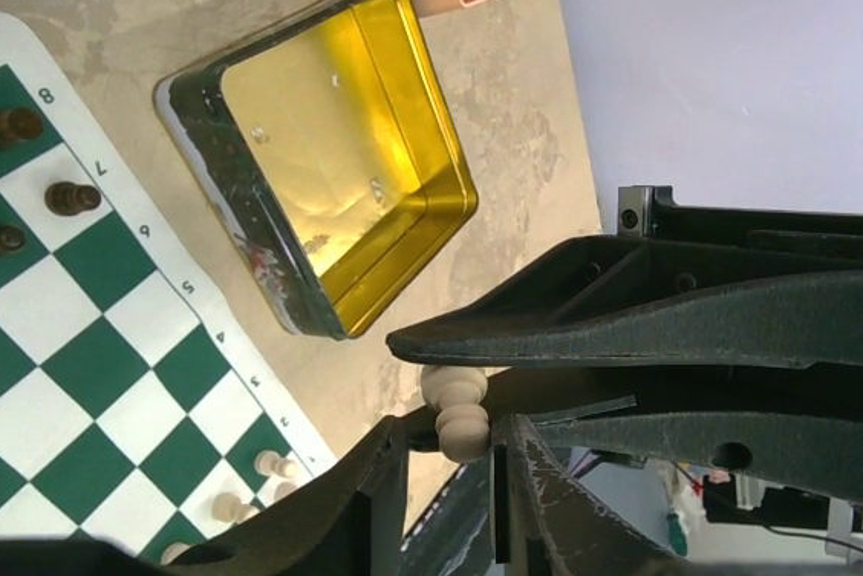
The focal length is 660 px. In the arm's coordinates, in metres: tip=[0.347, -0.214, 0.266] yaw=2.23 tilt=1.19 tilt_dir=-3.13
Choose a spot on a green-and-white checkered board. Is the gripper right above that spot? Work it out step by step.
Green-and-white checkered board: at (57, 411)
Spot straight below the gripper: (458, 428)
Error right in the picture ≈ 0.024 m (as if seen from straight overhead; perspective puts the point's pixel left of the landing spot)
Error up in the picture ≈ -0.020 m (as if seen from straight overhead; perspective puts the point's pixel above the landing spot)
Picture right, in the arm's axes = (cos(yaw), sin(yaw)) = (cos(2.23), sin(2.23)) = (-0.612, 0.790)
Picture up, in the arm's axes = (-sin(yaw), cos(yaw)) = (-0.790, -0.612)
Move = error right × picture right + error up × picture up = 0.024 × (-0.612, 0.790) + (-0.020) × (-0.790, -0.612) = (0.001, 0.031) m
Target = tip + move = (0.347, -0.214) + (0.001, 0.031) = (0.348, -0.183) m
Distance to move = √(0.001² + 0.031²) = 0.031 m
Lined up (within 0.02 m)? 0.031 ≥ 0.02, so no
